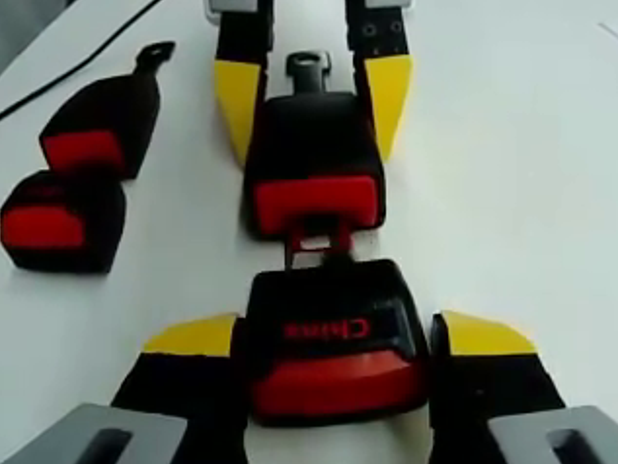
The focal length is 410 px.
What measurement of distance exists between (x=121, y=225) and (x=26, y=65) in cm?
27.9

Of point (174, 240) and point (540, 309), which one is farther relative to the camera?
point (174, 240)

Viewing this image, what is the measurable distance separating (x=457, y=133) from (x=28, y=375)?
22.4cm

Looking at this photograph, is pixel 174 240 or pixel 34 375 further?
pixel 174 240

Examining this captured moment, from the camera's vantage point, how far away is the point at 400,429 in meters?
0.113

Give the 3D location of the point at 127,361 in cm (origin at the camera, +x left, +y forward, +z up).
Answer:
(6.3, 13.2, -4.9)

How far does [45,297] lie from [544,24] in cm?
39.7

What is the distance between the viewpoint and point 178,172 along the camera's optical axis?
19.3cm

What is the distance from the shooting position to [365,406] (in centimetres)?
10.5

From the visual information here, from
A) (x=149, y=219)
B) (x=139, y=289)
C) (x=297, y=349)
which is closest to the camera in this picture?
(x=297, y=349)

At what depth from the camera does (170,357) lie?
0.090 m

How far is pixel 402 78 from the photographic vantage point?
170 mm

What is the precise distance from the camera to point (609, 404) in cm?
10.4

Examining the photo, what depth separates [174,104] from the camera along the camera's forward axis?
233 mm

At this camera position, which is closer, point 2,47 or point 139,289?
point 139,289

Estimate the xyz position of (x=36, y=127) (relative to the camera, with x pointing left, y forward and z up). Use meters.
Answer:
(0.187, 0.231, 0.060)

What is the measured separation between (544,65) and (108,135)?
0.907 ft

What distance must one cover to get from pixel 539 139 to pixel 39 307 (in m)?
0.250

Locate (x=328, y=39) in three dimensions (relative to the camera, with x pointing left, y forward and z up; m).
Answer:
(-0.014, 0.271, 0.136)

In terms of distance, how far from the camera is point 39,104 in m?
0.252

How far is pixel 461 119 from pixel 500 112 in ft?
0.087

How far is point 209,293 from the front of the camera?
15.0 cm

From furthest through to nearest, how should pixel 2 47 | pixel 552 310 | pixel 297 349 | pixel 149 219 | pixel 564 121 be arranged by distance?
pixel 2 47
pixel 564 121
pixel 149 219
pixel 552 310
pixel 297 349
